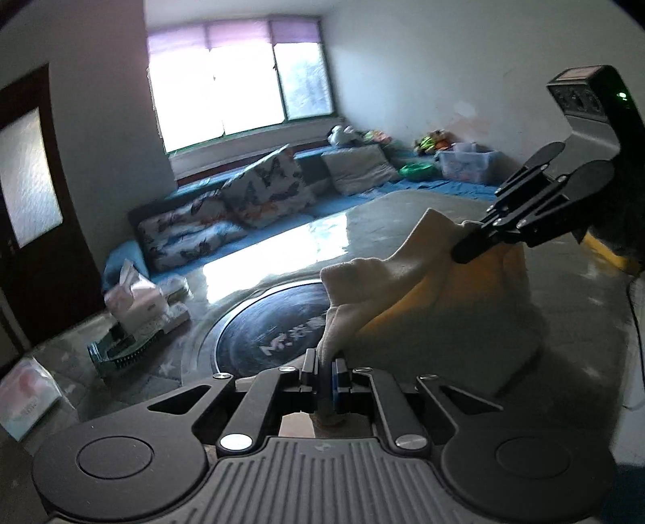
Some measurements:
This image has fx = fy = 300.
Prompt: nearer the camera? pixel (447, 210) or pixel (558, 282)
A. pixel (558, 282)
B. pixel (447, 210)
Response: A

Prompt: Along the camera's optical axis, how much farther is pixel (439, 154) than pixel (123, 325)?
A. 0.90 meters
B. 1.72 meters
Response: B

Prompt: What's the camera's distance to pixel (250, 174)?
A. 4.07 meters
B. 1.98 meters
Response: B

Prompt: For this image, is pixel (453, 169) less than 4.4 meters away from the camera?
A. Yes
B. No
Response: A

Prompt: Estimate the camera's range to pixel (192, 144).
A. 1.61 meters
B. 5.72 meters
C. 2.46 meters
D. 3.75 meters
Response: C

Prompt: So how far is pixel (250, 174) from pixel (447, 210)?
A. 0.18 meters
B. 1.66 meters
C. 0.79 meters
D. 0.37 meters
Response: B

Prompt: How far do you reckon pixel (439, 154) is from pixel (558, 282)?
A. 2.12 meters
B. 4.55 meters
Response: A

